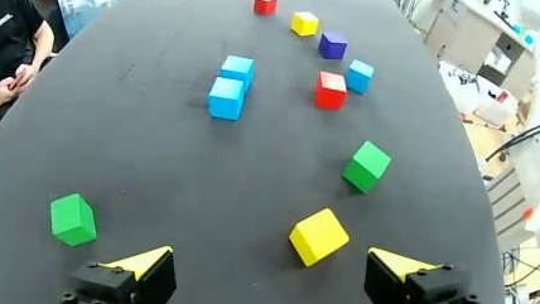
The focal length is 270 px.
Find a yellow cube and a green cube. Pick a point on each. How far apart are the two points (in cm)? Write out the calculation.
Yellow cube: at (319, 235), depth: about 18.3 cm
Green cube: at (73, 218), depth: about 16.1 cm
Offset in the image plane: about 18.8 cm
Depth offset = 18.3 - 16.1 = 2.2 cm
Straight-line distance = sqrt(offset in the image plane^2 + depth offset^2) = sqrt(18.8^2 + 2.2^2) = 18.9 cm
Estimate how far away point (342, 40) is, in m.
0.352
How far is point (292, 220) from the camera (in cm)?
21.9
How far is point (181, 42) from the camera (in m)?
0.356
